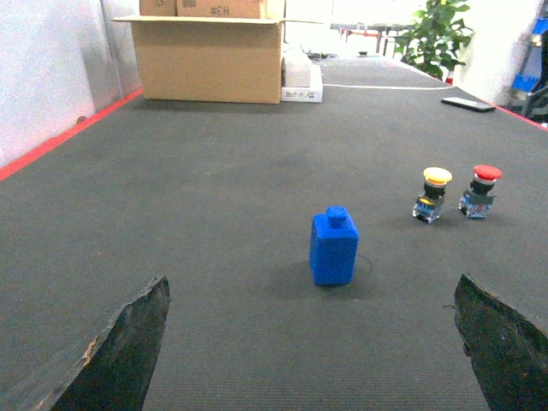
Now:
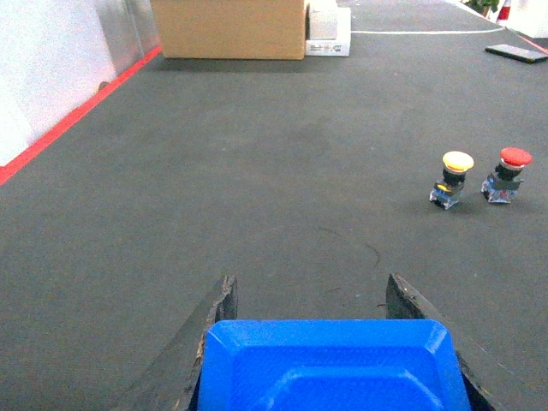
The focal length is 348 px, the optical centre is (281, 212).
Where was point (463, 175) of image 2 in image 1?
[443, 189]
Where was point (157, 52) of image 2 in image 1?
[137, 94]
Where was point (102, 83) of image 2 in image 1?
[80, 117]
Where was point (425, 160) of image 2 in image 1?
[403, 184]
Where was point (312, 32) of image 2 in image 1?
[287, 81]
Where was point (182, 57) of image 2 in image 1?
[162, 99]
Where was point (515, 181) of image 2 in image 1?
[488, 195]
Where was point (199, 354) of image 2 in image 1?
on the gripper
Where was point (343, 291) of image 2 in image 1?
[340, 296]
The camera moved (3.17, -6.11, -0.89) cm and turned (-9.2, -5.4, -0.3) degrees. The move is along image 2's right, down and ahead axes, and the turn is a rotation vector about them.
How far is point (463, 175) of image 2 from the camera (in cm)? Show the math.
Match in image 1: (443, 189)
Lens distortion: small
Without the rotation = (443, 189) rotated by (9.2, 5.4, 0.3) degrees = (490, 130)
Parallax in y = 130 - 175 = -45 px
Pixels from centre = 130 - 212 = -82 px
Depth = (focal length * move down - pixels from centre * move ahead) / parallax = (348 * (-6.11) - (-82) * (-0.89)) / (-45) = (-2126.28 - 72.98) / (-45) = -2199.26 / (-45) = 48.9 cm
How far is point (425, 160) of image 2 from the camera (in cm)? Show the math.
Match in image 1: (403, 184)
Lens distortion: small
Without the rotation = (403, 184) rotated by (9.2, 5.4, 0.3) degrees = (445, 125)
Parallax in y = 125 - 160 = -35 px
Pixels from centre = 125 - 212 = -87 px
Depth = (focal length * move down - pixels from centre * move ahead) / parallax = (348 * (-6.11) - (-87) * (-0.89)) / (-35) = (-2126.28 - 77.43) / (-35) = -2203.71 / (-35) = 63.0 cm
